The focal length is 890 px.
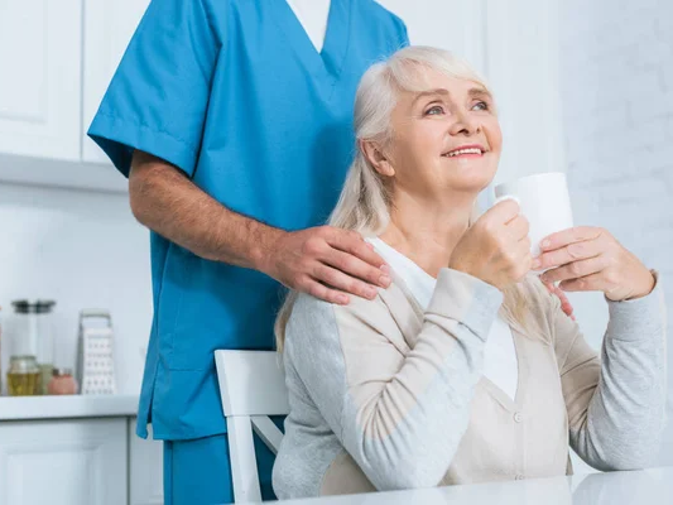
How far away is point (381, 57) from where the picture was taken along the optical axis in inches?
59.7

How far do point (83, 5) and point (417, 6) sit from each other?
89 centimetres

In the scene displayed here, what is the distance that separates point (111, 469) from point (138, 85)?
37.0 inches

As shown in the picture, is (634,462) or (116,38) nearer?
(634,462)

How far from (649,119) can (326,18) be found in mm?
1139

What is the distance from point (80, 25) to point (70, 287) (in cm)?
68

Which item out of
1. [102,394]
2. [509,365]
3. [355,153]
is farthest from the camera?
[102,394]

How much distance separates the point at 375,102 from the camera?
4.17 feet

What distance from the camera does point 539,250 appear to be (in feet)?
3.11

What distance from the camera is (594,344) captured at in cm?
243

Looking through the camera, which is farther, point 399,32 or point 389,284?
point 399,32

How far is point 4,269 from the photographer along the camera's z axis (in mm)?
2291

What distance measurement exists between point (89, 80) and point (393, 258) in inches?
49.3

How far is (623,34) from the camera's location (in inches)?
93.7

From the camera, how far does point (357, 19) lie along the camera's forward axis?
1.55m

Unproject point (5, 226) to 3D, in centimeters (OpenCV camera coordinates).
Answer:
(-85, -7, 231)

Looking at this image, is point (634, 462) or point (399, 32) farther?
point (399, 32)

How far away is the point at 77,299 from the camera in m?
2.37

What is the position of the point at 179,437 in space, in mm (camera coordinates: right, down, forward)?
(-224, 264, 1279)

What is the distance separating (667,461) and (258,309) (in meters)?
1.35

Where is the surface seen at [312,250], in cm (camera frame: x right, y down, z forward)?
(-3, 0, 105)

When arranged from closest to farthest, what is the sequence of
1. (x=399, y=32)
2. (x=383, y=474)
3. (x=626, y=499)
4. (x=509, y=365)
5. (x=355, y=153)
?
(x=626, y=499)
(x=383, y=474)
(x=509, y=365)
(x=355, y=153)
(x=399, y=32)

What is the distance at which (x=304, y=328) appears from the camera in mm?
1080
